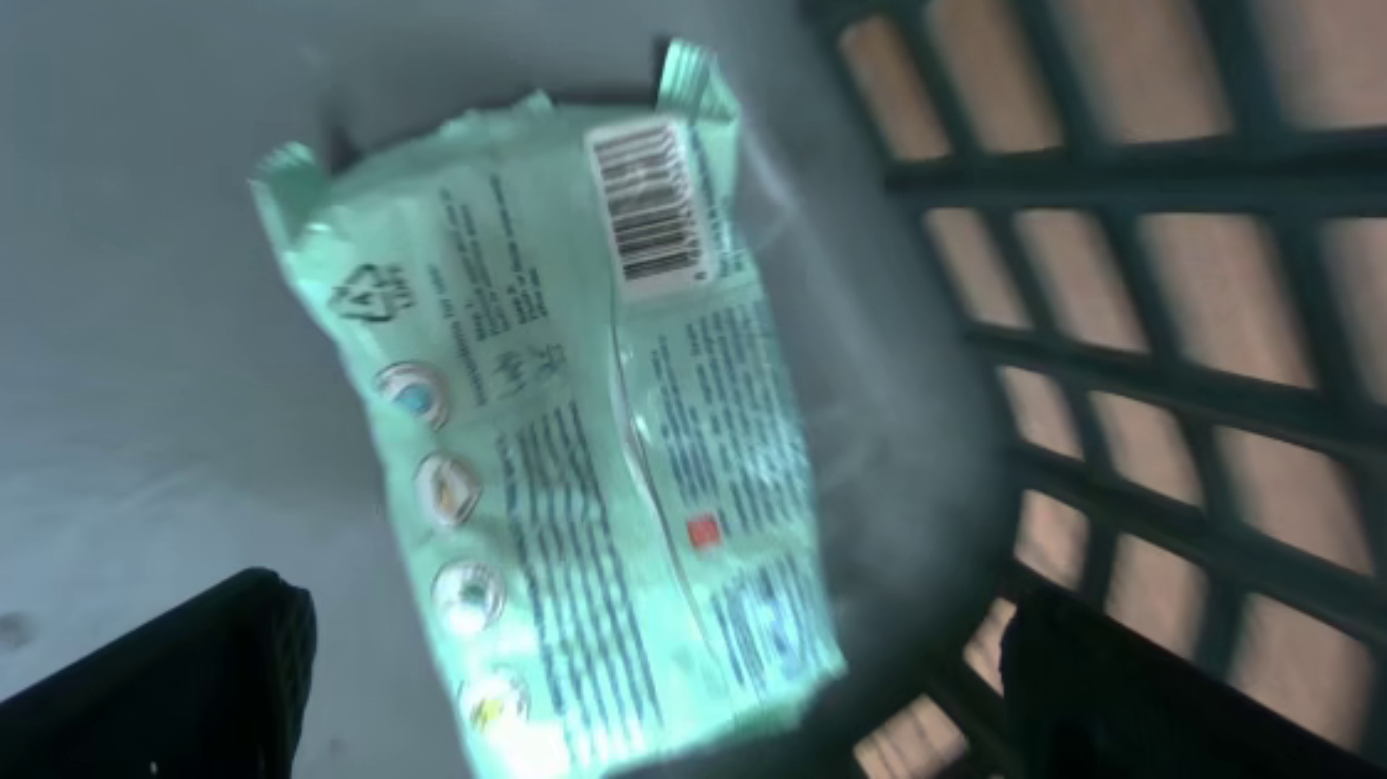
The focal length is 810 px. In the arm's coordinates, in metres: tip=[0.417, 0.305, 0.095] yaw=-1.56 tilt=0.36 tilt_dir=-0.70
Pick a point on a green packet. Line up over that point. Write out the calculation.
Green packet: pixel (517, 268)
Going straight down, the gripper lands at: (597, 519)
Error right in the image ≈ -0.011 m
Error up in the image ≈ 0.038 m
Image right, in the arm's axes = (cos(yaw), sin(yaw)) = (cos(-1.56), sin(-1.56)) = (0.011, -1.000)
Image up, in the arm's axes = (-sin(yaw), cos(yaw)) = (1.000, 0.011)
Move = error right * image right + error up * image up = -0.011 * (0.011, -1.000) + 0.038 * (1.000, 0.011) = (0.038, 0.011) m
Goal = tip + move = (0.417, 0.305) + (0.038, 0.011) = (0.455, 0.316) m
Length of the move = sqrt(0.038^2 + 0.011^2) = 0.040 m
Lined up before moving (within 0.02 m)? 0.040 >= 0.02, so no
